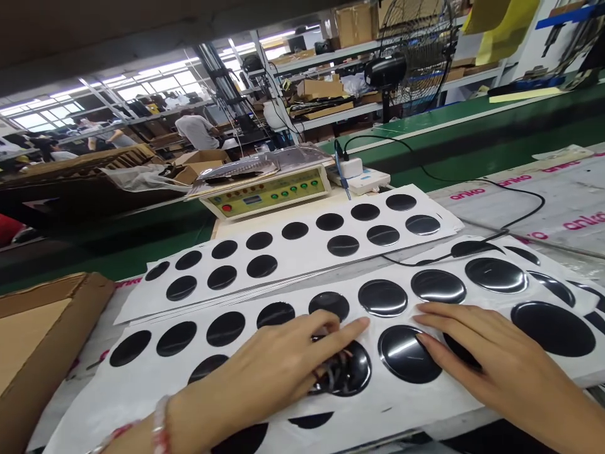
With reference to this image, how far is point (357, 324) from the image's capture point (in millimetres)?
186

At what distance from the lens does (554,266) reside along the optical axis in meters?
0.208

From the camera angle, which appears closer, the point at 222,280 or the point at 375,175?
the point at 222,280

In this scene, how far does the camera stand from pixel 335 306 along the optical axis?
0.242 meters

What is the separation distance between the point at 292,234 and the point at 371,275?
0.516ft

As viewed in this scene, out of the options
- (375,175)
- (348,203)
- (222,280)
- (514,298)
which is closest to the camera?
(514,298)

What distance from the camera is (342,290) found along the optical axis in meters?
0.252

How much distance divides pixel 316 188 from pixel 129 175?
0.685 m

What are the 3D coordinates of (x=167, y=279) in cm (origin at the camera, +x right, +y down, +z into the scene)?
(-22.8, 11.9, 35.4)

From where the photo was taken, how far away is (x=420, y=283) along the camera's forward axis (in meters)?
0.233

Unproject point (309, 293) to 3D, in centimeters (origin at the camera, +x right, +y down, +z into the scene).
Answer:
(1.1, 11.6, 26.2)

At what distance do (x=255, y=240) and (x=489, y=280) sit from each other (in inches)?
13.36

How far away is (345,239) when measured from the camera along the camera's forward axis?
31.3cm

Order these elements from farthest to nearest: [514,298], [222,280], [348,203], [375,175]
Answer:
1. [375,175]
2. [348,203]
3. [222,280]
4. [514,298]

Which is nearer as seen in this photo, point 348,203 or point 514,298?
point 514,298

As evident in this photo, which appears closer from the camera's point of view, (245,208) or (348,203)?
(348,203)

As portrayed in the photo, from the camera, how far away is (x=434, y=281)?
0.229m

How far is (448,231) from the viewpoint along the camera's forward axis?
281 millimetres

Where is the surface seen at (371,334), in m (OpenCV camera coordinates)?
(0.074, 0.151, 0.205)

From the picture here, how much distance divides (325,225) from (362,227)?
64 mm

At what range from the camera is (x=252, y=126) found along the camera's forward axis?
1891 mm

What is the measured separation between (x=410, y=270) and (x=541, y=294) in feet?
0.411

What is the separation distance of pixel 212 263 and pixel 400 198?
1.191ft
